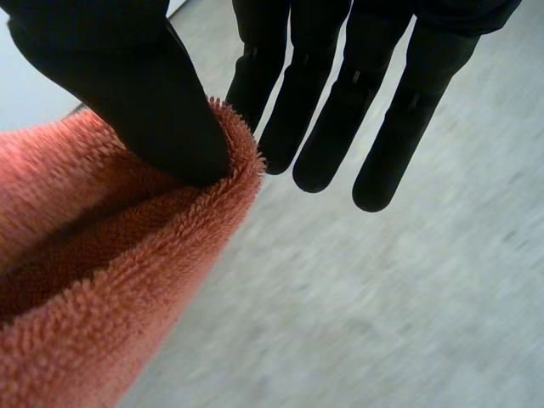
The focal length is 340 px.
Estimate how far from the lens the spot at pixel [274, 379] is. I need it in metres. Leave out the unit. 0.550
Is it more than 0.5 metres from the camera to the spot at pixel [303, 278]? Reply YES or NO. YES
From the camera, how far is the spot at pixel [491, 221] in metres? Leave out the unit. 0.614
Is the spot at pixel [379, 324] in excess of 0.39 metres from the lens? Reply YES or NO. YES
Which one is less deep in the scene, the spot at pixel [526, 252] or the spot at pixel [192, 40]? spot at pixel [526, 252]
